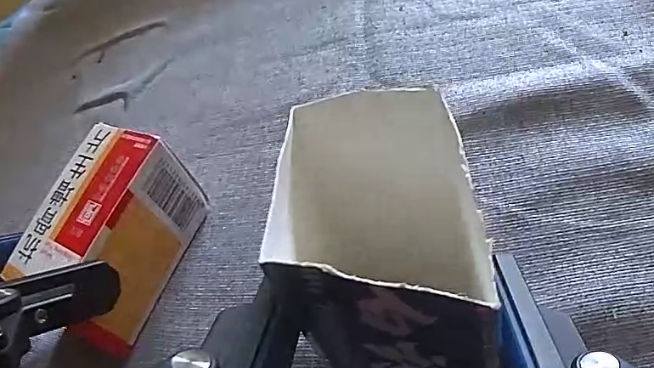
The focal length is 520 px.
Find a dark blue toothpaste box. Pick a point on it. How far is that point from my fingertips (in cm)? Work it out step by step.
Where the fingertips would meet: pixel (392, 270), depth ~ 12.9 cm
Dark blue toothpaste box: pixel (397, 293), depth ~ 7.9 cm
Forward = object depth - fingertip depth = 7.9 - 12.9 = -5.0 cm
Right of the fingertips ~ 0.0 cm
Down from the fingertips ~ -1.0 cm
Distance = sqrt(forward**2 + right**2 + down**2) = sqrt((-5.0)**2 + 0.0**2 + (-1.0)**2) = 5.1 cm
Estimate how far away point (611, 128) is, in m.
0.19
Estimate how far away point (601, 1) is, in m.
0.24
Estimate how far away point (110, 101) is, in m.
0.30
